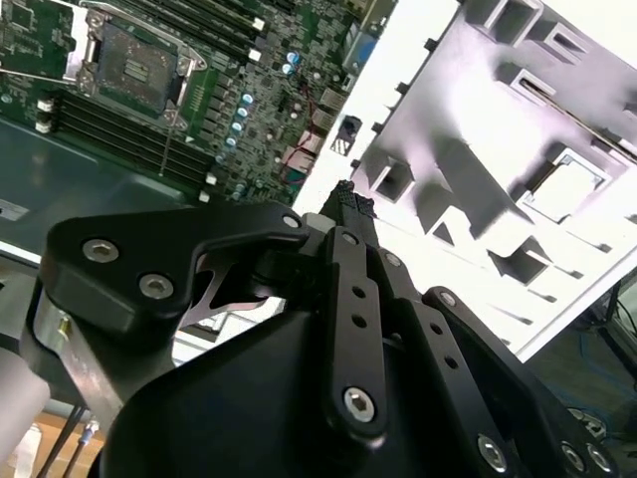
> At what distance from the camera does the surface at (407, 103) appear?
About 13.5 inches
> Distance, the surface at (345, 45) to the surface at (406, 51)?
About 4.2 inches
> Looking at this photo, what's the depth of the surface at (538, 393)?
About 3.5 inches
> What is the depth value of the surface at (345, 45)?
About 10.5 inches
